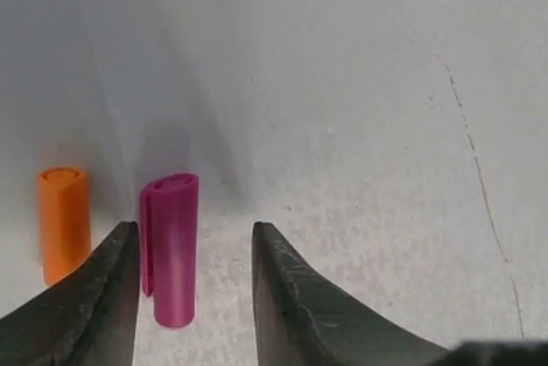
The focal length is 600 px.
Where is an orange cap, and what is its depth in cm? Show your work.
Location: (61, 183)
Endpoints: (40, 227), (89, 224)
Apparent size = sqrt((89 - 40)^2 + (227 - 224)^2) = 49 px
True size: about 1.2 cm
Depth = focal length * true size / apparent size = 600 * 1.2 / 49 = 14.7 cm
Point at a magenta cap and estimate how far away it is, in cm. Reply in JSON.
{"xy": [166, 210], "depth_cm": 14.5}
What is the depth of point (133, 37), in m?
0.138
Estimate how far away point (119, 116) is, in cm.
14.4
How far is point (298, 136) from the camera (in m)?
0.152
